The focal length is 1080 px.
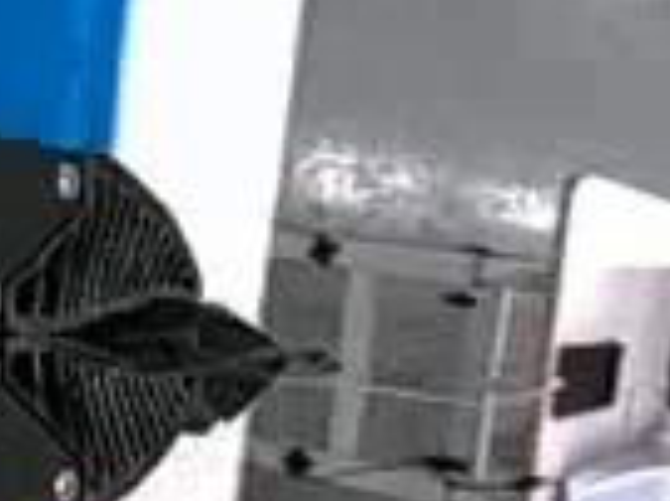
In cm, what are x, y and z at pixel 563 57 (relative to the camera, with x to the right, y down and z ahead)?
(56.3, -47.4, 261.9)

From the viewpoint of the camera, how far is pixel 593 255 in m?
1.14

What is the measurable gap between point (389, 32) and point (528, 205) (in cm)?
68.7

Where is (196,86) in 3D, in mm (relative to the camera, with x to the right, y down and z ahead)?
(-64, -79, 554)

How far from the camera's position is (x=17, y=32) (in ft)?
1.32

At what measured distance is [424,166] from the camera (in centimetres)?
216.8

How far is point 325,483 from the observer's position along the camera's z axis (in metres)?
2.07

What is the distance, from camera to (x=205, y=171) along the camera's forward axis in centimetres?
56.5

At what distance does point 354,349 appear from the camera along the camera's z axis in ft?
4.46

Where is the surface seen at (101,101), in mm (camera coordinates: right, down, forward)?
(-78, -51, 400)

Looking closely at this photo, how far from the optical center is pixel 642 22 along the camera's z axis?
297.9 centimetres

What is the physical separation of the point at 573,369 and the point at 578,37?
67.81 inches

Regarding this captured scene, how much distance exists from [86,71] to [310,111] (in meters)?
1.49

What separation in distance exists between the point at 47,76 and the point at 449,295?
95.1 centimetres

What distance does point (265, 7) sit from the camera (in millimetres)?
583

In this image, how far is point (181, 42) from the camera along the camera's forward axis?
0.54 metres
